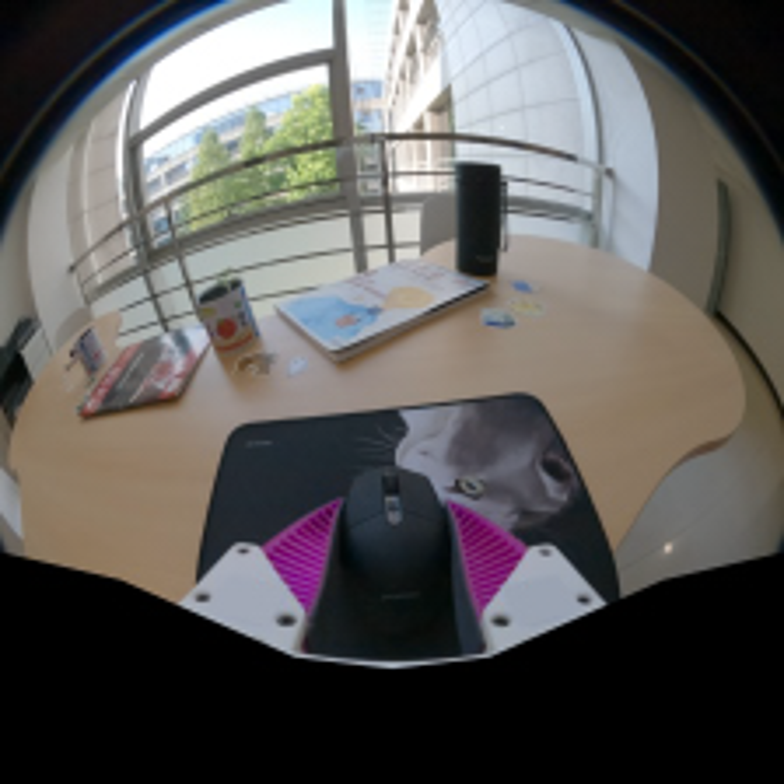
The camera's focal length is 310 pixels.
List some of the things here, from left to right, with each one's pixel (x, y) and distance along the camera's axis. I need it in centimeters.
red magazine: [159, 369]; 36.2 cm
white mug: [225, 313]; 33.8 cm
small sticker: [295, 365]; 34.4 cm
white book: [351, 316]; 39.7 cm
gray chair: [439, 211]; 105.7 cm
black tumbler: [481, 194]; 41.1 cm
small sticker: [491, 316]; 39.9 cm
black mouse pad: [505, 460]; 22.6 cm
small sticker: [526, 306]; 42.0 cm

